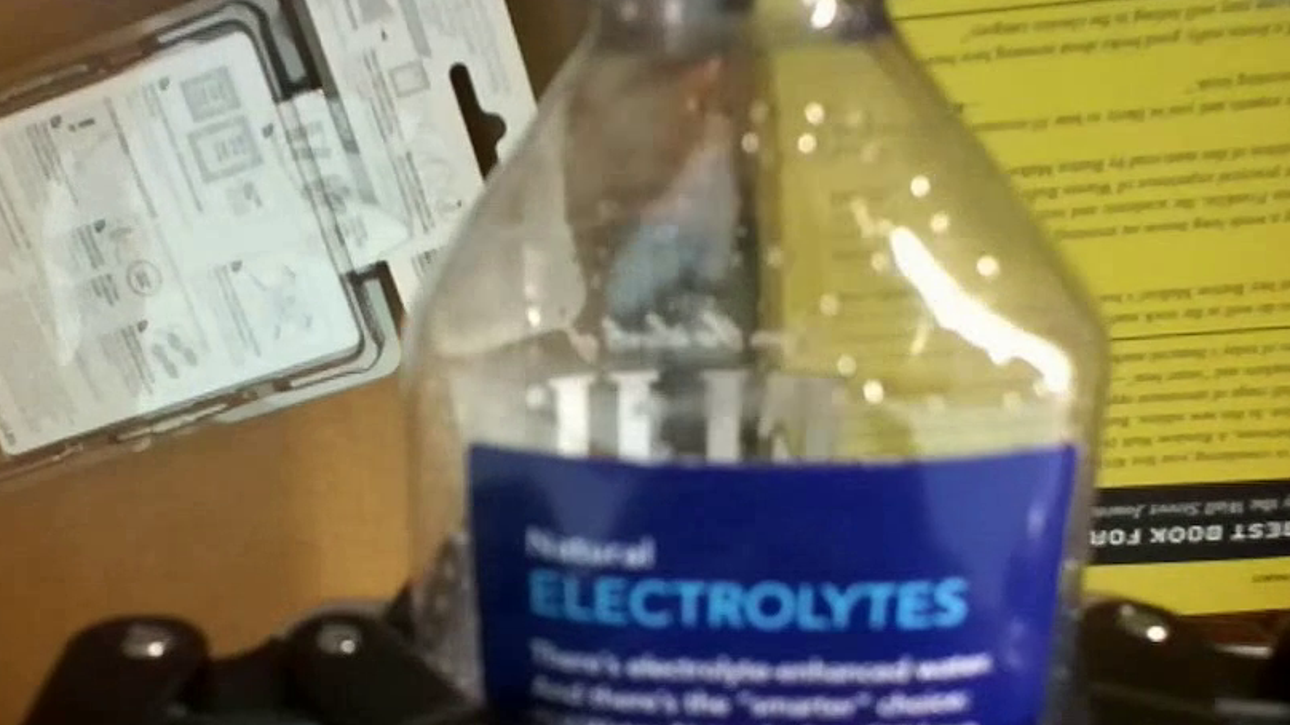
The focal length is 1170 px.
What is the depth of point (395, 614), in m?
0.13
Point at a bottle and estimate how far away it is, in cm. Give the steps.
Position in the image: (754, 380)
Endpoints: (409, 342), (1105, 342)
Size in pixels = 1105 - 409 = 696 px
True size ~ 6.2 cm
Depth = focal length * true size / size in pixels = 1170 * 6.2 / 696 = 10.4 cm
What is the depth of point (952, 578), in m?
0.10
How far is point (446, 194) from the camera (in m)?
0.28
